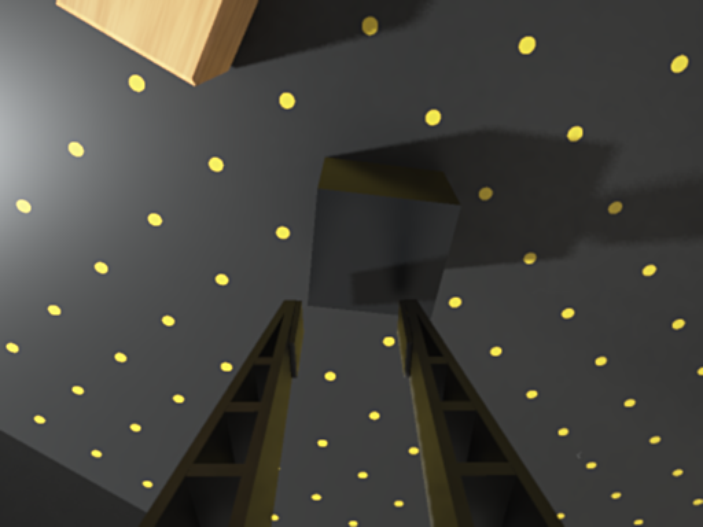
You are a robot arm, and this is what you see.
Find out if the surface at 40,133 is farther than 0.2 m from the camera
Write 1 for yes and 0 for no.
0
Checking: how far is the block at 379,236 from my camera right now? Tell me briefly.
The camera is 0.129 m from the block at 379,236.
Find how much deeper the surface at 597,365 is than the surface at 681,218 in this image. Tell me briefly.
Just about 0.036 m.
How far off is the surface at 350,251 from whoever took this picture? Tell me briefly.
Maybe 0.132 m.
The surface at 597,365 and the block at 379,236: distance? Tell me briefly.
About 0.131 m apart.
